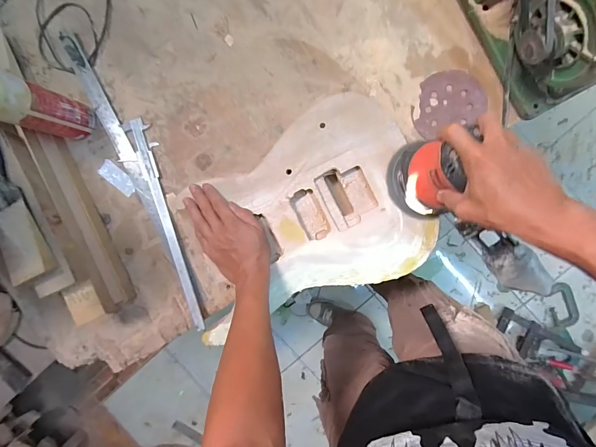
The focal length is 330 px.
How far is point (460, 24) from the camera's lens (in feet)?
1.727

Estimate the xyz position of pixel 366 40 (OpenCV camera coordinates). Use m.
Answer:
(0.113, -0.303, 0.542)

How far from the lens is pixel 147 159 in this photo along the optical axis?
0.587m

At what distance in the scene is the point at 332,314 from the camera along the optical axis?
125.5 centimetres

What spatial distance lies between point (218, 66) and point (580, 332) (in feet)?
5.286

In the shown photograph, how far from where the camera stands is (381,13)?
53.5 centimetres

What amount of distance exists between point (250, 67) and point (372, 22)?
21.5 centimetres

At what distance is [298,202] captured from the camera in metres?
0.545

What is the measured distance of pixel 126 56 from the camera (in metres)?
0.579

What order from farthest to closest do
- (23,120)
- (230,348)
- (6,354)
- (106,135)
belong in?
(6,354) → (106,135) → (23,120) → (230,348)

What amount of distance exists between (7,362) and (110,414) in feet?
1.626

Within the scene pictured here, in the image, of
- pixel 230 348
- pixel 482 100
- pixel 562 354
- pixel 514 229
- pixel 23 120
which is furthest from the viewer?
pixel 562 354

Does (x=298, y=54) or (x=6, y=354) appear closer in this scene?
(x=298, y=54)

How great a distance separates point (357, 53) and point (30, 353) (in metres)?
1.263

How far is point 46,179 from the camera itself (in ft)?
1.723

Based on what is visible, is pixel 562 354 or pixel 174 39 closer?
pixel 174 39

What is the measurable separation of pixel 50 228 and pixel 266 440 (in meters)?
0.435

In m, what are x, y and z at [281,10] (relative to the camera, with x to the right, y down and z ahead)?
(-0.028, -0.359, 0.551)

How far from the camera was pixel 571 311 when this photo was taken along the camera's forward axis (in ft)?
4.059

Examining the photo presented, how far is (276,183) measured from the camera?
52.9 centimetres

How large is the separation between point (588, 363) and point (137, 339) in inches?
60.99

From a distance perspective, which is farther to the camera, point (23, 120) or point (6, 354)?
point (6, 354)

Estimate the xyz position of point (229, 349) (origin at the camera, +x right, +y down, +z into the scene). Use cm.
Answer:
(-8.3, 15.2, 39.5)
